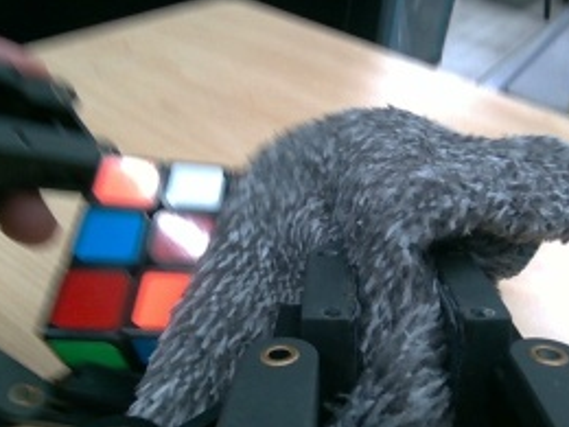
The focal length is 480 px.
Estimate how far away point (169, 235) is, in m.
0.123
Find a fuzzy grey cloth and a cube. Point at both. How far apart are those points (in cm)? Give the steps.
Fuzzy grey cloth: at (432, 195), depth ≈ 8.9 cm
Cube: at (130, 257), depth ≈ 11.7 cm
Offset in the image plane ≈ 7.1 cm
Depth offset = 11.7 − 8.9 = 2.8 cm
Distance = √(offset in the image plane² + depth offset²) = √(7.1² + 2.8²) = 7.6 cm
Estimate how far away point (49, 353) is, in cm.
22.0
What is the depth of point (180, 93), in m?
0.410
